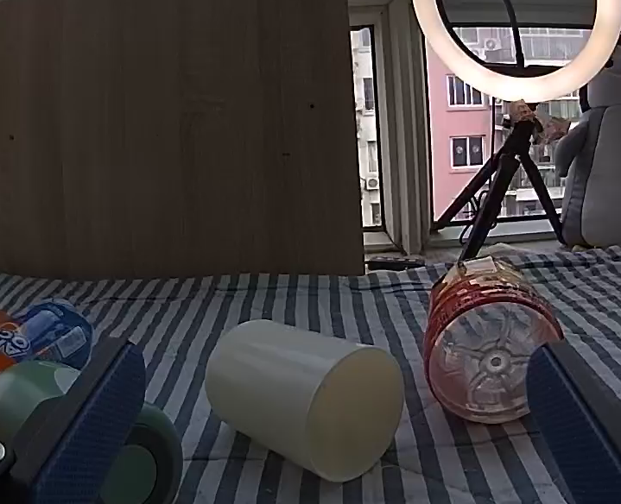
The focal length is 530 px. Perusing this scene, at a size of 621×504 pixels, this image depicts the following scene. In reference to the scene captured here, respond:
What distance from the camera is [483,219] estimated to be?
0.586 m

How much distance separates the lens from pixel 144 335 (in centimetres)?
46.2

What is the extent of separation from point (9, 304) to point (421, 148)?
0.544 meters

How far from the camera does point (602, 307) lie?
0.426 metres

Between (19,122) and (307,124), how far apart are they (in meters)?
0.393

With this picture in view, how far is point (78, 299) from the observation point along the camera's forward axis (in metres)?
0.558

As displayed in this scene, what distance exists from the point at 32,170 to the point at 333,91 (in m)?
0.408

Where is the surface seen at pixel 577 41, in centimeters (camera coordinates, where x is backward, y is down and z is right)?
(-59.7, -27.0, 35.1)

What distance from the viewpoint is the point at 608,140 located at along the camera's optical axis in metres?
0.591

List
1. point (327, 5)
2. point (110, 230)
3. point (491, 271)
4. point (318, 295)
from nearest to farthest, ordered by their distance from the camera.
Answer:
1. point (491, 271)
2. point (318, 295)
3. point (327, 5)
4. point (110, 230)

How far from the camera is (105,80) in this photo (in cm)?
60.8

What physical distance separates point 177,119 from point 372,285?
0.983 feet

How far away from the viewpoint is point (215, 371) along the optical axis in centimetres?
29.6

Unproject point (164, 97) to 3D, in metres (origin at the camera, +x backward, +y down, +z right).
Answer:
(-0.606, -0.183, -0.177)

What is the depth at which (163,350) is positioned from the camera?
430 millimetres

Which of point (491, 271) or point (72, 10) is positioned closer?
point (491, 271)

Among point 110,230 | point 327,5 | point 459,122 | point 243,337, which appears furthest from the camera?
point 459,122

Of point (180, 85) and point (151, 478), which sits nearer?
point (151, 478)

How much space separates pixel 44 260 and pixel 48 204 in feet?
0.243

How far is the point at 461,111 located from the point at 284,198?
0.278 meters

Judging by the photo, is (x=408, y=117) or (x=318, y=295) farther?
(x=408, y=117)

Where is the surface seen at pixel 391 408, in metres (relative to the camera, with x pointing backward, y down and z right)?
(-0.275, 0.085, 0.043)

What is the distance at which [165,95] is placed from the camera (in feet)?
1.986
